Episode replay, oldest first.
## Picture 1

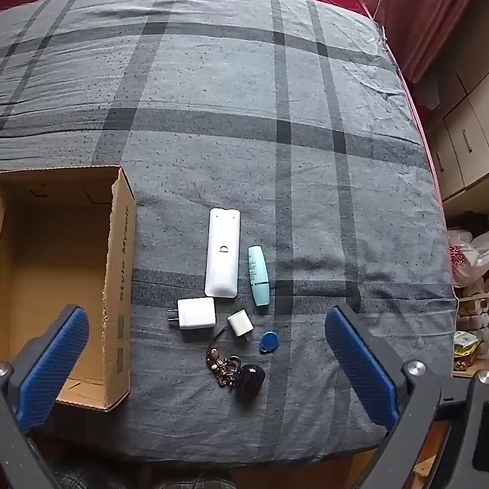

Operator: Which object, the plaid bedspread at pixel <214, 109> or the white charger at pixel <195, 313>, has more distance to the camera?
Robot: The plaid bedspread
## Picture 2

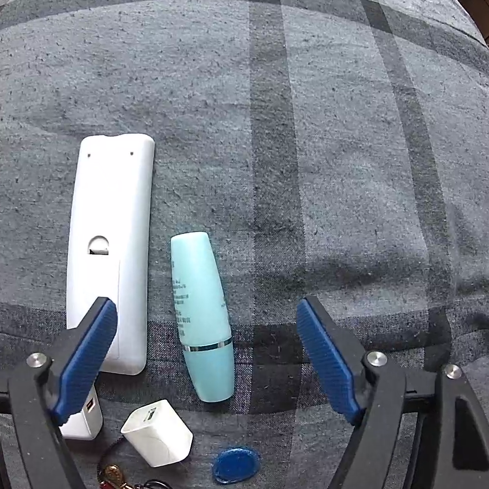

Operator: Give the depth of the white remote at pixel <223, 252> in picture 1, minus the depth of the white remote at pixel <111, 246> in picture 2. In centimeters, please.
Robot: 27.7 cm
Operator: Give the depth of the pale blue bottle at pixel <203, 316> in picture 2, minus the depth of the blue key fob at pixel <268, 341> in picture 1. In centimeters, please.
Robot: -25.6 cm
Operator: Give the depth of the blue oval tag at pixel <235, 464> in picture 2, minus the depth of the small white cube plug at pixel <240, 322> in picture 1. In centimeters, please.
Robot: -25.4 cm
